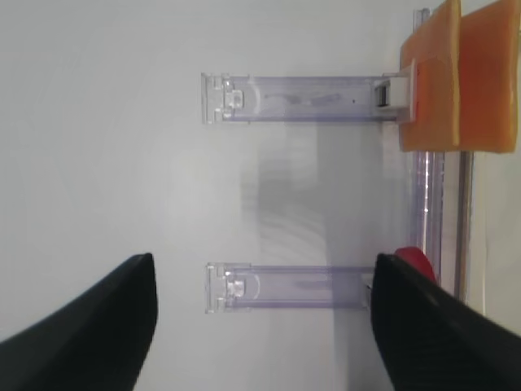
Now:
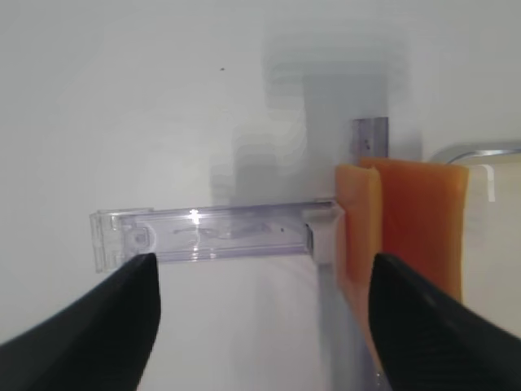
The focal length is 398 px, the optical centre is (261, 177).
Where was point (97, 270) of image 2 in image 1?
[199, 124]
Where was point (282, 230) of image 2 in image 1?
[354, 101]
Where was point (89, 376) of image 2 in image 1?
on the gripper
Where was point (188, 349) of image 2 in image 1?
[267, 198]
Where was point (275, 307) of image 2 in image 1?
[342, 166]
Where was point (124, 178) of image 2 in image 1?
[229, 48]
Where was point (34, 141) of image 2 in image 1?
[161, 11]
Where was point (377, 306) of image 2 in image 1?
on the gripper
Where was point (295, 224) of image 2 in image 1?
[365, 96]
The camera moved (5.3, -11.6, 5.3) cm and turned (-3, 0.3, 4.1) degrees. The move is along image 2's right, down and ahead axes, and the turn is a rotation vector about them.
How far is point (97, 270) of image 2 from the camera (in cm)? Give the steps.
Same point in image 1: (199, 124)
Lens distortion: small
Without the rotation = (199, 124) rotated by (3, -0.3, -4.1) degrees = (192, 107)
Disparity in y = 107 - 270 = -163 px
Pixels from centre = 107 - 177 = -70 px
Depth = (focal length * move down - pixels from centre * move ahead) / disparity = (398 * (-11.6) - (-70) * 5.3) / (-163) = (-4616.8 - (-371)) / (-163) = -4245.8 / (-163) = 26.0 cm
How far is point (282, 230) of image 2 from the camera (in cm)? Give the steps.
Same point in image 1: (354, 101)
Lens distortion: small
Without the rotation = (354, 101) rotated by (3, -0.3, -4.1) degrees = (346, 73)
Disparity in y = 73 - 230 = -157 px
Pixels from centre = 73 - 177 = -104 px
Depth = (focal length * move down - pixels from centre * move ahead) / disparity = (398 * (-11.6) - (-104) * 5.3) / (-157) = (-4616.8 - (-551.2)) / (-157) = -4065.6 / (-157) = 25.9 cm
